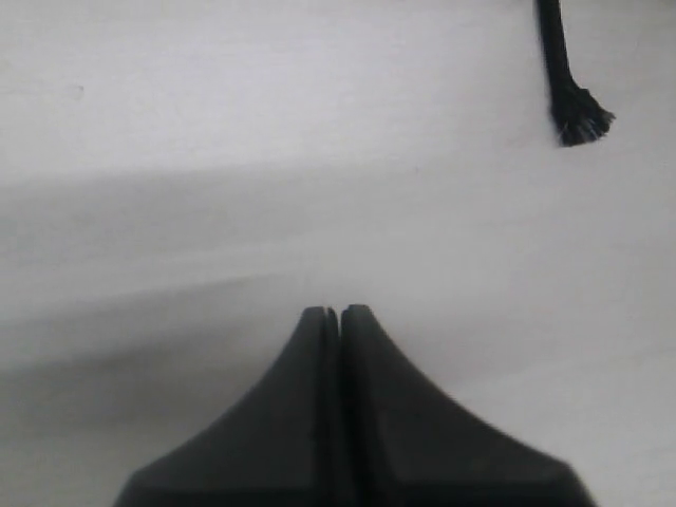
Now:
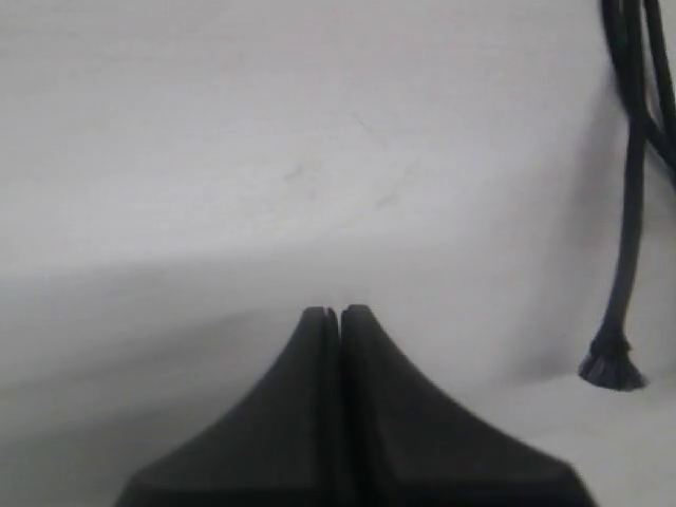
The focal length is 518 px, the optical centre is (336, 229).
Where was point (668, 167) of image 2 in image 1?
out of view
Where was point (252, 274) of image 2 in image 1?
[391, 67]
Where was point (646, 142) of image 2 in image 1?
out of view
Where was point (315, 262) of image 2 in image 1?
[447, 63]
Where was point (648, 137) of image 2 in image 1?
out of view
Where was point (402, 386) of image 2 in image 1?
on the gripper
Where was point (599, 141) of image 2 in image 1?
out of view
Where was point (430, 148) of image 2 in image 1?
out of view
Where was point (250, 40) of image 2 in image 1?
out of view
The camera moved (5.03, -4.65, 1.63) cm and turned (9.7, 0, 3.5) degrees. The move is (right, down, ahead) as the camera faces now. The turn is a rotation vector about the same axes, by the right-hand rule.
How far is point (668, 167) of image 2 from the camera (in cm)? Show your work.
In image 1: out of view, so can't triangulate
Estimated depth ≈ 25.7 cm
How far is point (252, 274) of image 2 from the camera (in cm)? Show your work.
In image 1: (391, 67)
Lens distortion: small
Without the rotation = (391, 67) rotated by (-9.7, 0, -3.5) degrees = (382, 156)
Shift in x = 382 - 252 = 130 px
Pixels from centre = 382 - 336 = 46 px
Depth = (focal length * move right - pixels from centre * move ahead) / shift = (518 * 5.03 - 46 * 1.63) / 130 = (2605.54 - 74.98) / 130 = 2530.56 / 130 = 19.5 cm
